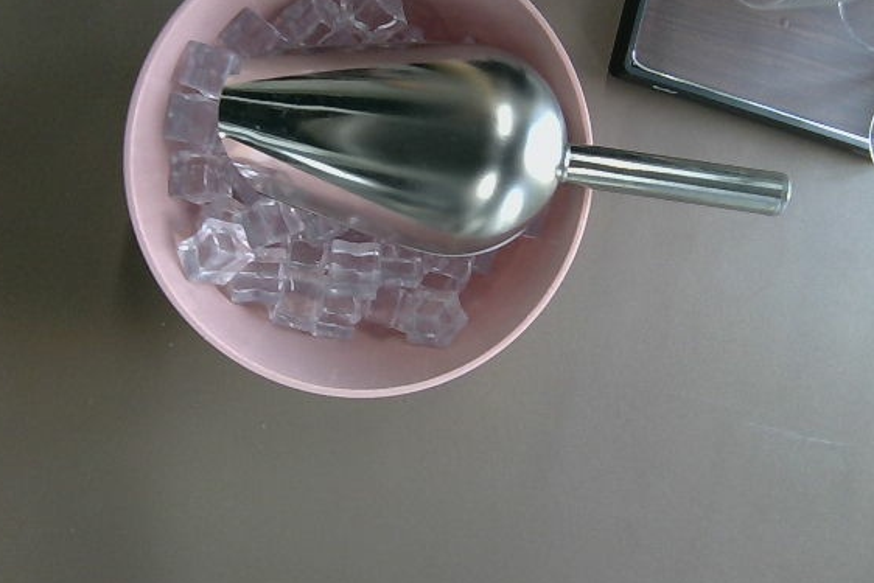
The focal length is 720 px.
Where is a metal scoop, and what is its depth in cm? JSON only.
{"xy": [434, 148], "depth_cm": 29.2}
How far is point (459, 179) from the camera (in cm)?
29.6
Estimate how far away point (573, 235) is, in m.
0.32
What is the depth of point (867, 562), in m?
0.48
